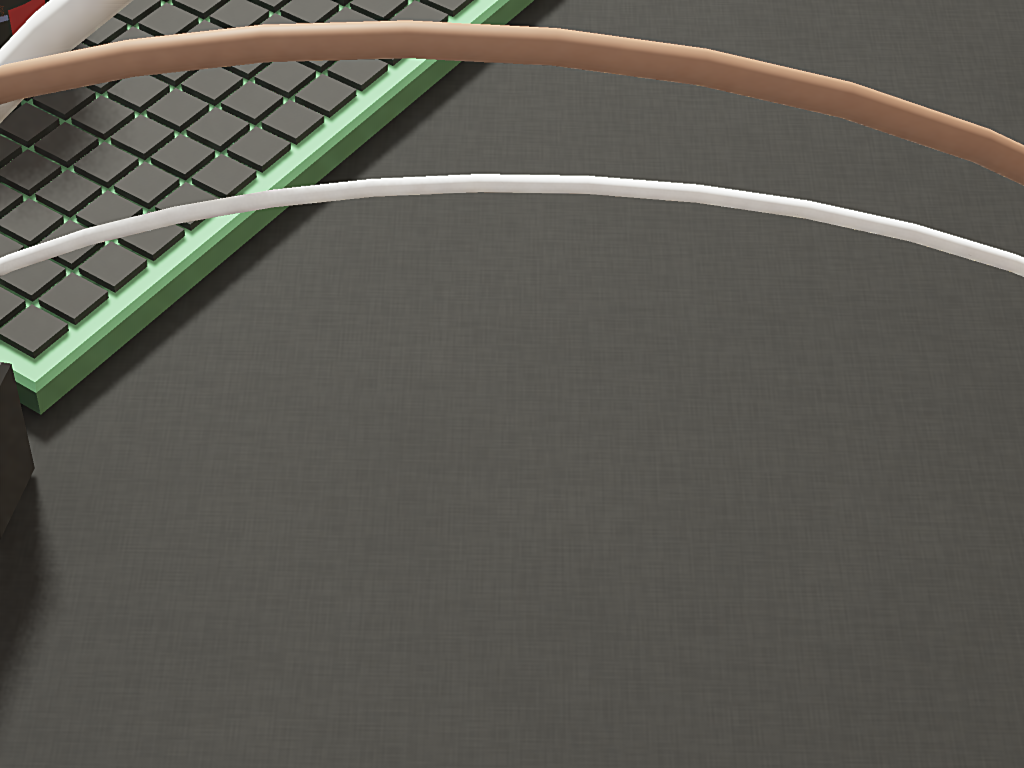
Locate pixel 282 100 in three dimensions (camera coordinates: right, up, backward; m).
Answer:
(-0.084, 0.103, -0.766)

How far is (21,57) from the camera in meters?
0.524

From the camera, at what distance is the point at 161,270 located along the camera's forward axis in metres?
0.703

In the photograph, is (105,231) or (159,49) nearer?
(159,49)

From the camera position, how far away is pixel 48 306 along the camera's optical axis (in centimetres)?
68.7

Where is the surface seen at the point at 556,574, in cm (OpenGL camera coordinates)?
(1.3, -5.7, -63.2)

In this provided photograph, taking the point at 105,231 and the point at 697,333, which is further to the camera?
the point at 697,333

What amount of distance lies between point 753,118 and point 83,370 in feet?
0.884

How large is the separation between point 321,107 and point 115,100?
76 millimetres

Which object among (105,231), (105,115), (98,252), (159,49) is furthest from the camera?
(105,115)

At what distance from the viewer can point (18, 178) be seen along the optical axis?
73.1cm

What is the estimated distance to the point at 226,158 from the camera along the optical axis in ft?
2.427

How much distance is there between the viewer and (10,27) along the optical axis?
784 millimetres

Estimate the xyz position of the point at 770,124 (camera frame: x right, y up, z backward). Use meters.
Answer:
(0.096, 0.097, -0.784)

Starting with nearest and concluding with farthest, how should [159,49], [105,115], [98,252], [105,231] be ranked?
[159,49], [105,231], [98,252], [105,115]

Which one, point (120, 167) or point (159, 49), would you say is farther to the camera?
point (120, 167)

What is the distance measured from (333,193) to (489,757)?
0.175m

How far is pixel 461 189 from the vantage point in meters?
0.498

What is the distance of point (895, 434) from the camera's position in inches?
26.54

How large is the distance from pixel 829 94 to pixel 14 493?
32.1cm

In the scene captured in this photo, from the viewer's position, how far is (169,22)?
796 millimetres

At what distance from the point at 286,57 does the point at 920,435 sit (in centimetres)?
32.0
